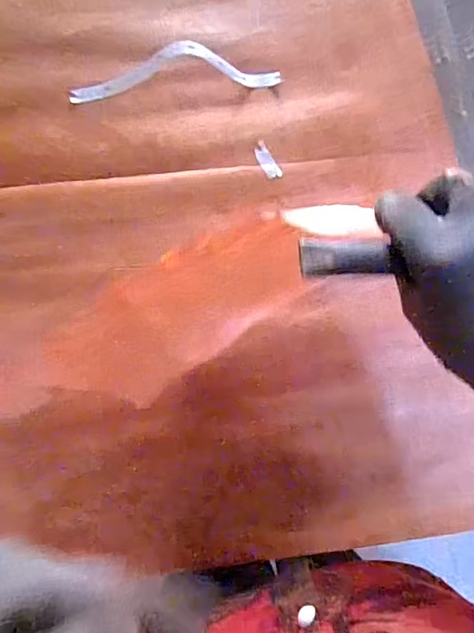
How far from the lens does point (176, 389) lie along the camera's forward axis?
0.427 meters

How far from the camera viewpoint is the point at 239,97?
477 millimetres

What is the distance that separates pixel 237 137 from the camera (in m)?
0.467

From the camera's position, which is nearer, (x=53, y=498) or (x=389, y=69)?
(x=53, y=498)

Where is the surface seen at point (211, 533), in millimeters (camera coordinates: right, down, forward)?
(-21, 183, 418)

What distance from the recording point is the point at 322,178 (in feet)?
1.508

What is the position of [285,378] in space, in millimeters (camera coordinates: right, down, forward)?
(43, 55, 440)

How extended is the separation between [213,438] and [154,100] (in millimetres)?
321

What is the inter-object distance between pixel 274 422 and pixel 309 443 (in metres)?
0.036

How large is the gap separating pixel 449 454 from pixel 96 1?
1.771ft

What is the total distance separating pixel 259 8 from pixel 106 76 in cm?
16.4

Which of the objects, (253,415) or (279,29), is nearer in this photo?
(253,415)

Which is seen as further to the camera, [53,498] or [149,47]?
[149,47]

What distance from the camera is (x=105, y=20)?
48.2 cm

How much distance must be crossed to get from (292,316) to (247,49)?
0.266 metres

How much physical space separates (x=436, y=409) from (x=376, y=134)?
258 millimetres

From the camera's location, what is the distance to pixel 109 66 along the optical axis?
47.9cm

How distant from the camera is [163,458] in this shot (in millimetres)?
426

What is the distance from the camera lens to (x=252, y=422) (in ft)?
1.428

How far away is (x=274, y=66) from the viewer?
0.480 metres

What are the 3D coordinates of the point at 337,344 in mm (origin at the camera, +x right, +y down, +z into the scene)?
(89, 25, 441)
